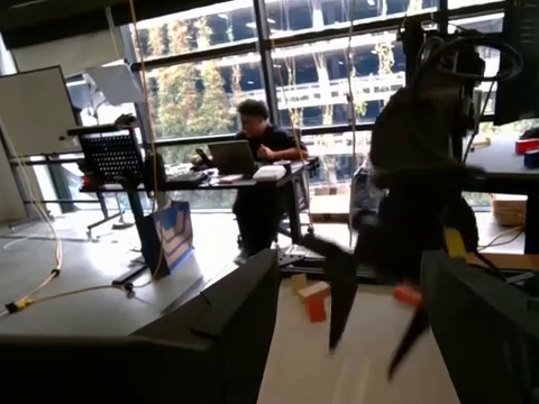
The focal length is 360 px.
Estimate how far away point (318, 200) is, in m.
3.569
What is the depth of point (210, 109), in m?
3.573
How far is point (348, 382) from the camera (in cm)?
50.6
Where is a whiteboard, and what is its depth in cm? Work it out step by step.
Location: (33, 111)
Edge pixels: (22, 73), (42, 153)
Size in the image = sqrt((42 - 22)^2 + (153 - 73)^2) = 82 px
Real size ≈ 80.6 cm
Depth = focal length * real size / size in the image = 360 * 80.6 / 82 = 353.9 cm
